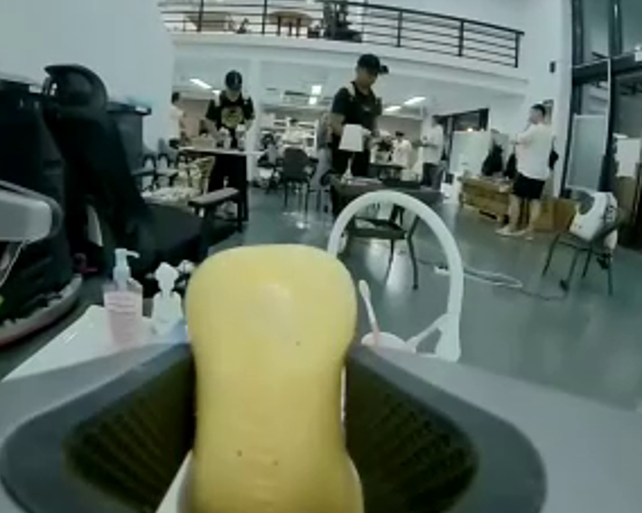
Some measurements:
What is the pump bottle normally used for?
Dispensing liquid, such as soap or lotion

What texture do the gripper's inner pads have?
They have a dark, bumpy grid-like texture.

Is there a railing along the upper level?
Yes, a dark railing runs along the upper level.

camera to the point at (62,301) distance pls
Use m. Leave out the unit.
1.28

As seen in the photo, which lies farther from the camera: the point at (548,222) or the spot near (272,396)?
point at (548,222)

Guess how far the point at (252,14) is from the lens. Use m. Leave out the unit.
5.17

